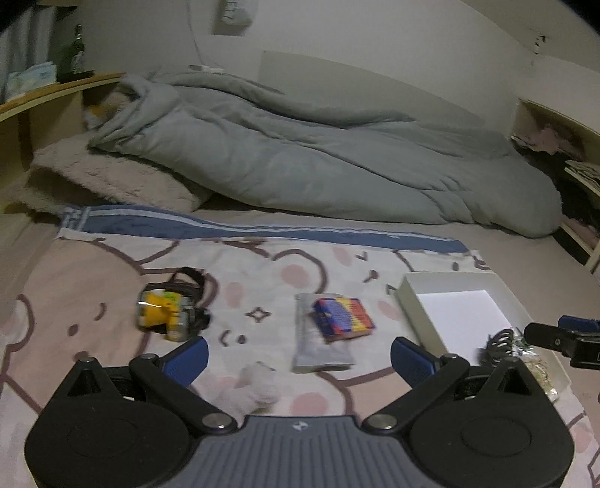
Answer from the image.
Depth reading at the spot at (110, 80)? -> 65.7 centimetres.
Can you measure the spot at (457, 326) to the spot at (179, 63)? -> 124.9 centimetres.
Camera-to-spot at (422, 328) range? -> 41.0 centimetres.
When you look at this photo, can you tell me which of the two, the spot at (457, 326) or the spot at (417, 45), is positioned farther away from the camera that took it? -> The spot at (417, 45).
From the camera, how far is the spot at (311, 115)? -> 81.8 centimetres.
